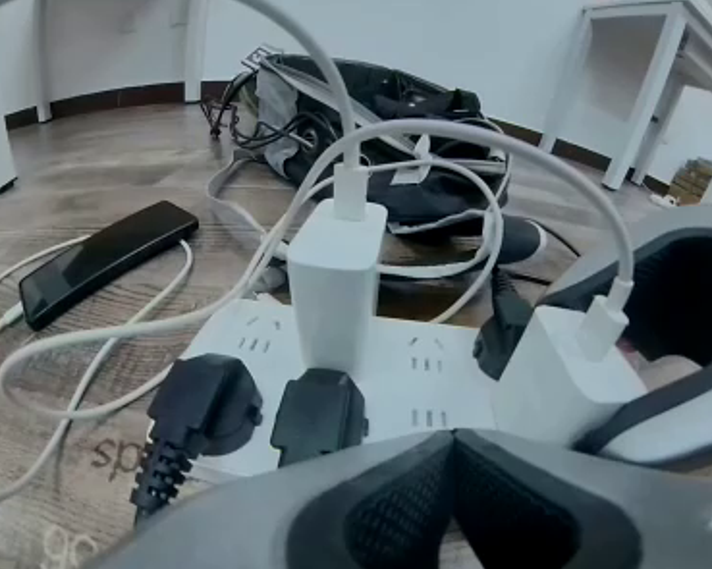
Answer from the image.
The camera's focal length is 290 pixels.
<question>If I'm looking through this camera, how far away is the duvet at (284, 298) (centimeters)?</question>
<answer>I don't see the duvet anywhere in the frame.</answer>
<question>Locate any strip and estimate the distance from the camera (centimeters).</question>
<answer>(413, 373), 13 cm</answer>
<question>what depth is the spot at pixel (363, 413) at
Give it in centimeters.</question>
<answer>~11 cm</answer>
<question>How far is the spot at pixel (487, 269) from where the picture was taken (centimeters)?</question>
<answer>~15 cm</answer>
